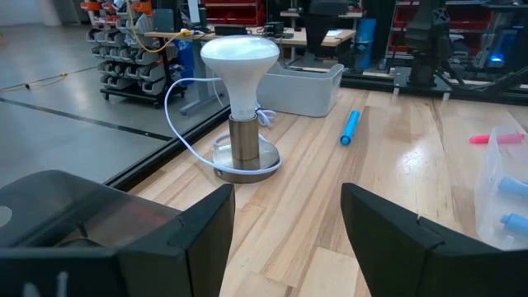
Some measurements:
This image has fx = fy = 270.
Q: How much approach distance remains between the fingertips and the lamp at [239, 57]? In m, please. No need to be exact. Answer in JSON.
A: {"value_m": 0.21}
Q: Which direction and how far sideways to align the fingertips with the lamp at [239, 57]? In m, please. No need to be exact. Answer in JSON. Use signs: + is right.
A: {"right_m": -0.04}
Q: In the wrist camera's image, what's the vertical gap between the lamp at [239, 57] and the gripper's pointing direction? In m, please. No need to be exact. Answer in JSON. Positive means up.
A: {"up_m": 0.05}
